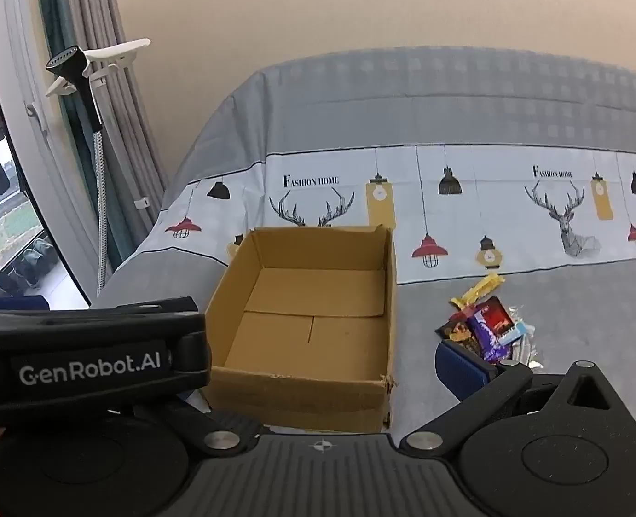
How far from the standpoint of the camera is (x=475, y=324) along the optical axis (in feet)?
1.734

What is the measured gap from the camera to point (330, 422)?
446 millimetres

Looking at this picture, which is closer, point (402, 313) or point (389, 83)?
point (402, 313)

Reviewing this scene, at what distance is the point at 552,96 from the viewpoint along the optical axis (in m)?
0.672

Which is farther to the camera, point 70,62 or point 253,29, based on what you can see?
point 253,29

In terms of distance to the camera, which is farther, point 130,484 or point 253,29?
point 253,29

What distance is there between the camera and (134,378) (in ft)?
0.258

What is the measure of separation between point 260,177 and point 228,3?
0.592 meters

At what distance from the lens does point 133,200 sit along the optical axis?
3.131 feet

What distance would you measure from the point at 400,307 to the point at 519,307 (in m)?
0.238

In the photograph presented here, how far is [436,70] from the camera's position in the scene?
28.60 inches

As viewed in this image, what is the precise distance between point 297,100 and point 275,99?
5.7 centimetres

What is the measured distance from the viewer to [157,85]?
1.002 m

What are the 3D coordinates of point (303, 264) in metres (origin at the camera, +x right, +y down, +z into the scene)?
(-0.031, 0.012, 0.716)

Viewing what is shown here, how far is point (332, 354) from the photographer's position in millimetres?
550

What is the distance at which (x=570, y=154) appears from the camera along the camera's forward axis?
69.1 cm

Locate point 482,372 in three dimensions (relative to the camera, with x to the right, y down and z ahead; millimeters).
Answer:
(50, 35, 93)

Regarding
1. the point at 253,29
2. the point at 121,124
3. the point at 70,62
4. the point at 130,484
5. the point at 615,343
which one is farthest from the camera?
the point at 121,124

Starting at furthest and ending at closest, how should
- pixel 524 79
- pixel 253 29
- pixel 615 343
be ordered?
pixel 253 29, pixel 524 79, pixel 615 343

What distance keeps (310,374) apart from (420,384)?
176mm

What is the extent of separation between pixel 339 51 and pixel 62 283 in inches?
83.00

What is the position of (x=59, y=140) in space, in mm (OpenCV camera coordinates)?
(-868, -398, 862)

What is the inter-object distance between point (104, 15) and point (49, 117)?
0.389m
